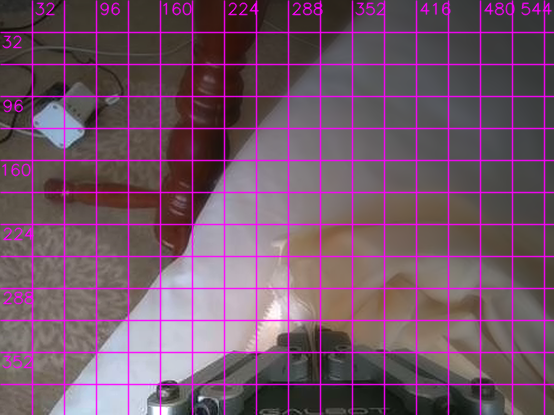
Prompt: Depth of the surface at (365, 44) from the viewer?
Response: 67.2 centimeters

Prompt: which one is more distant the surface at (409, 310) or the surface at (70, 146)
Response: the surface at (70, 146)

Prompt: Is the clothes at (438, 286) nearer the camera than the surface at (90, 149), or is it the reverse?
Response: the clothes at (438, 286)

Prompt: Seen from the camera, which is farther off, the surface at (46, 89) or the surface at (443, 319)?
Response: the surface at (46, 89)

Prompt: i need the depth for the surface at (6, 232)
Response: 100.7 centimeters

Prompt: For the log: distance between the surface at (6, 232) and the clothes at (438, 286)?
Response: 97.4 centimeters

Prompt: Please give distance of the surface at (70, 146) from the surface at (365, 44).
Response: 84.7 centimeters

